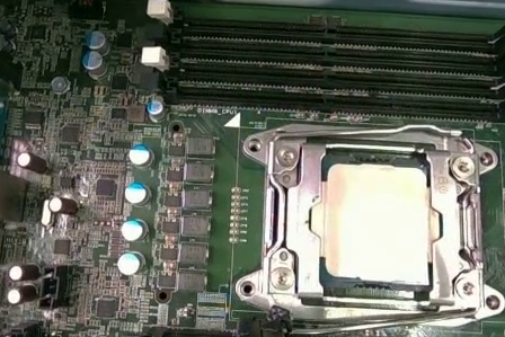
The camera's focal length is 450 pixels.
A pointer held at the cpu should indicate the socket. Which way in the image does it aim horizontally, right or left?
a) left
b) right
a
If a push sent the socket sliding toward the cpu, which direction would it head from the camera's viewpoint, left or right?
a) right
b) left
a
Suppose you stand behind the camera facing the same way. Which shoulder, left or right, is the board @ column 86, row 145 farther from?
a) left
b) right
b
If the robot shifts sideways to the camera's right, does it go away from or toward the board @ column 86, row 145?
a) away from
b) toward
a
